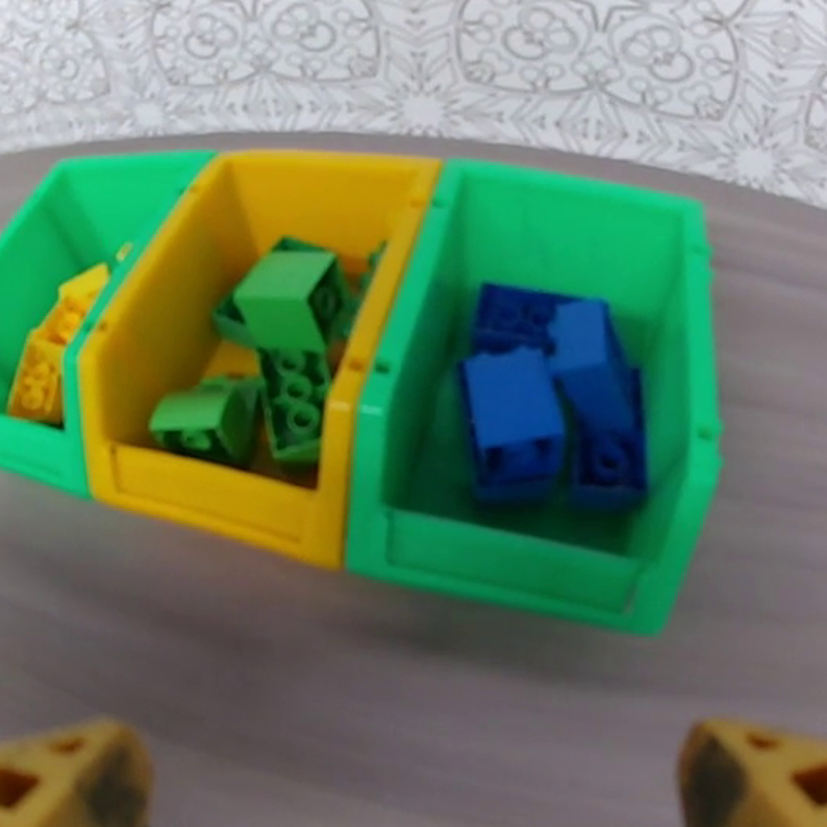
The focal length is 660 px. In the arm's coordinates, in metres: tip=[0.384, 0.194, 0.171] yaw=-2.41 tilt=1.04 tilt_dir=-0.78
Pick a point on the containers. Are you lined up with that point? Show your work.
Containers: at (513, 579)
Going straight down, the gripper lands at: (470, 791)
Offset right in the image ≈ 0.019 m
Offset up in the image ≈ 0.075 m
Image right, in the arm's axes = (cos(yaw), sin(yaw)) = (cos(-2.41), sin(-2.41)) = (-0.744, -0.668)
Image up, in the arm's axes = (-sin(yaw), cos(yaw)) = (0.668, -0.744)
Move = offset right · image right + offset up · image up = 0.019 · (-0.744, -0.668) + 0.075 · (0.668, -0.744) = (0.036, -0.068) m
Target = tip + move = (0.384, 0.194) + (0.036, -0.068) = (0.420, 0.126) m
Distance to move = √(0.036² + (-0.068)²) = 0.077 m
Lined up (within 0.02 m)? 0.077 ≥ 0.02, so no
